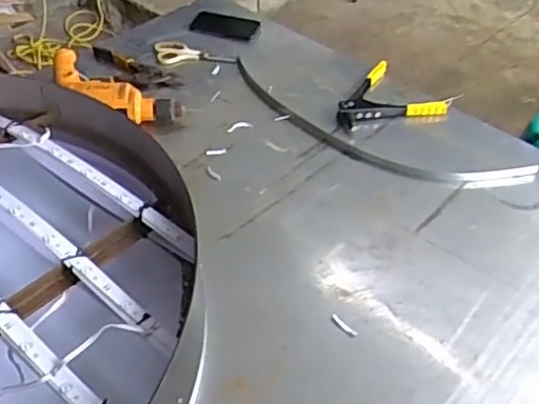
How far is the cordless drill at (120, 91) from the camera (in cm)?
125.7
